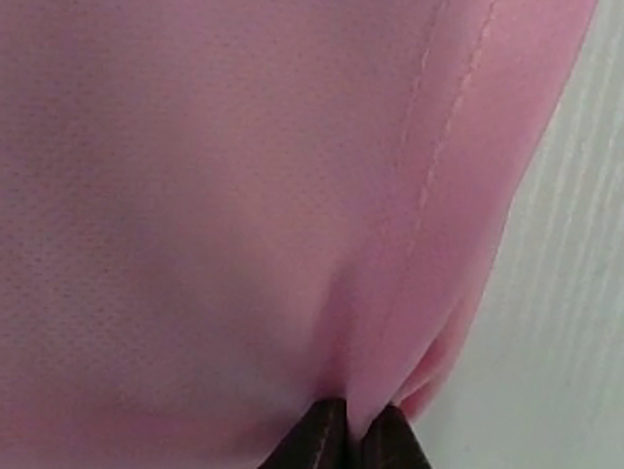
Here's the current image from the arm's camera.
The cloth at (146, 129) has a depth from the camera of 13.0 centimeters.
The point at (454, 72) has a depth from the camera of 13.7 centimeters.
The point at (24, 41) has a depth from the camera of 12.3 centimeters.
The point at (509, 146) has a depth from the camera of 14.2 centimeters.
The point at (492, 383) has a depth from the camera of 15.5 centimeters.
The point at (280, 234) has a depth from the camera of 13.9 centimeters.
